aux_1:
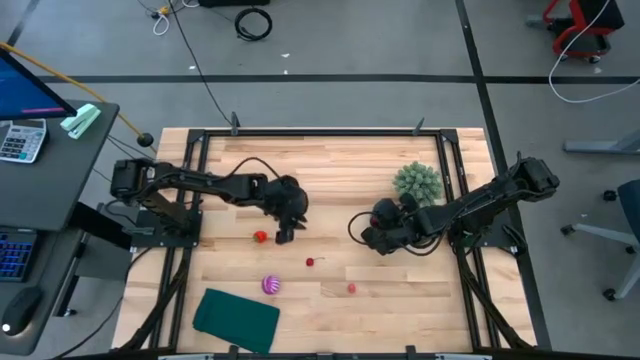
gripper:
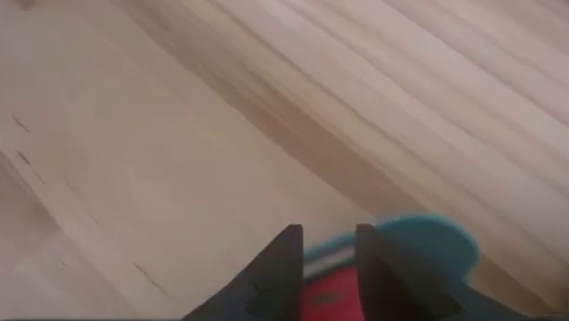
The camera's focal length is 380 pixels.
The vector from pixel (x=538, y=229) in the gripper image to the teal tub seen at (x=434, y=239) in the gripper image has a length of 0.11 m.
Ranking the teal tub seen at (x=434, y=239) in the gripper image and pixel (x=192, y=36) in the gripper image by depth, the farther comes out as pixel (x=192, y=36) in the gripper image.
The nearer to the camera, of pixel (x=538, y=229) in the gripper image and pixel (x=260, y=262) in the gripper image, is pixel (x=260, y=262) in the gripper image.
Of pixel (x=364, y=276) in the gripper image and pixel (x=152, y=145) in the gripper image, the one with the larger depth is pixel (x=152, y=145) in the gripper image.
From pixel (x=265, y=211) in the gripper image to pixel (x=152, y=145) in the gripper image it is 0.07 m.
